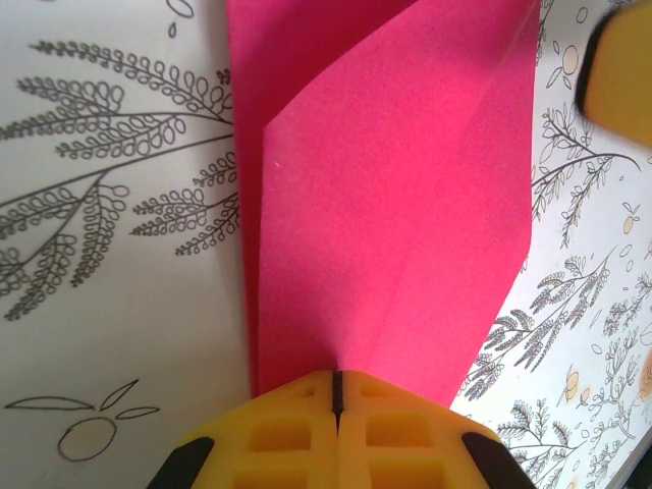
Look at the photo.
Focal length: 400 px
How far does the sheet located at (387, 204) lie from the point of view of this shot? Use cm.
9.2 cm
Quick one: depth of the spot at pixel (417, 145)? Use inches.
3.7 in
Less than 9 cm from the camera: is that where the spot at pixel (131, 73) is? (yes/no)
yes
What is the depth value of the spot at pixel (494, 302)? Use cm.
12.5 cm
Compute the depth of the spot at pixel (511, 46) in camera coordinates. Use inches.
4.2 in
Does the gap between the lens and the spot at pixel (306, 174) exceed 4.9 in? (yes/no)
no
